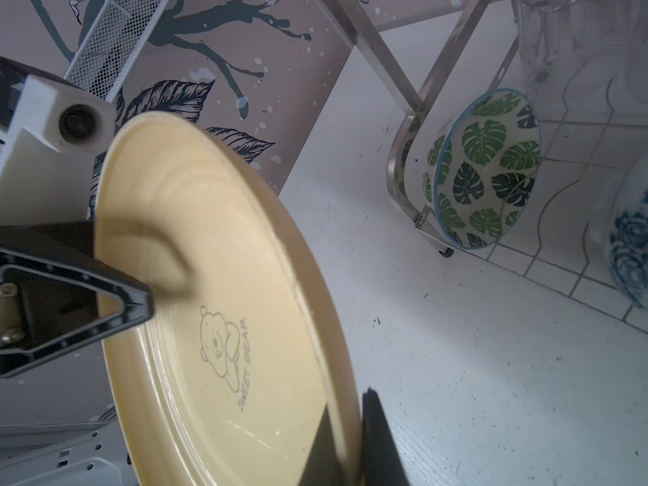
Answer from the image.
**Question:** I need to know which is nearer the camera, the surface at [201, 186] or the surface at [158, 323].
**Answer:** the surface at [201, 186]

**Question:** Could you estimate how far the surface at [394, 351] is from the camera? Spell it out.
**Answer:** thirty-four centimetres

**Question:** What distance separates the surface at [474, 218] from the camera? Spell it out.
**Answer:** twenty-six centimetres

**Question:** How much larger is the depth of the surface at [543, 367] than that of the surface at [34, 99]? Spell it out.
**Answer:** seven centimetres

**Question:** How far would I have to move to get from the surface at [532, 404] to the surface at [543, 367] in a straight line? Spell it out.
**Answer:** three centimetres

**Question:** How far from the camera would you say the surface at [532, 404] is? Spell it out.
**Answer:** twenty-three centimetres

